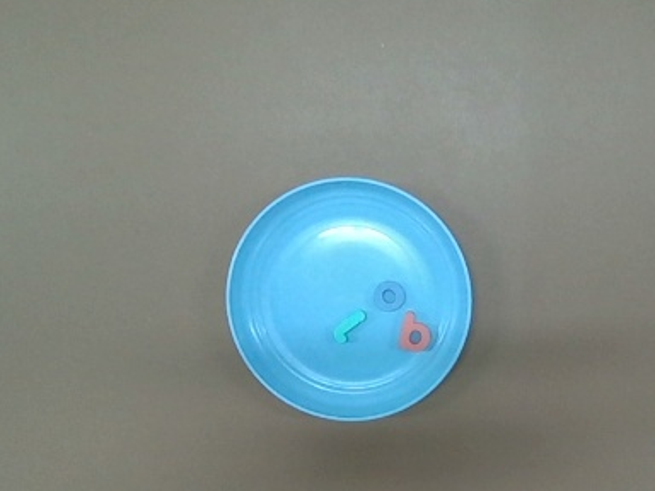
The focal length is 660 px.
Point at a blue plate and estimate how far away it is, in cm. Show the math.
Location: (348, 294)
Endpoints: (227, 299), (471, 299)
Size in pixels = 471 - 227 = 244 px
Physical size ≈ 19.7 cm
Distance = focal length · physical size / size in pixels = 660 · 19.7 / 244 = 53.3 cm
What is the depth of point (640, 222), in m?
0.537
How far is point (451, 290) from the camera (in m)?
0.535
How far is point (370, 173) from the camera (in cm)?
53.7
